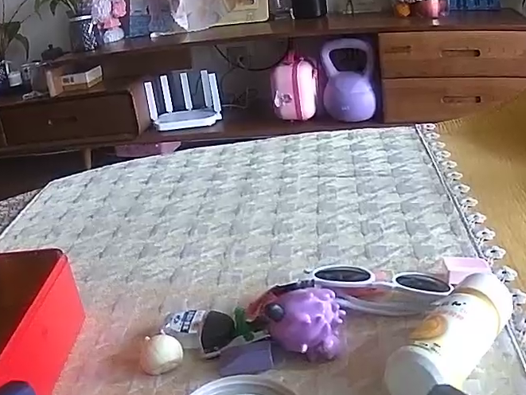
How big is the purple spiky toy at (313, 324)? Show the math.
Physical size: about 5.1 cm
Edge pixels: (265, 324), (341, 324)
Apparent size = 341 - 265 = 76 px
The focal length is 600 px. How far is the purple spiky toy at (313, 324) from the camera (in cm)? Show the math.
Depth = focal length * physical size / apparent size = 600 * 5.1 / 76 = 40.3 cm
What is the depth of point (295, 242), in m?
0.548
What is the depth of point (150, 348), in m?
0.402
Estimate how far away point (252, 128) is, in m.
1.916
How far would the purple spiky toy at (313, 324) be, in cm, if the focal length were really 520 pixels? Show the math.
Depth = focal length * physical size / apparent size = 520 * 5.1 / 76 = 34.9 cm
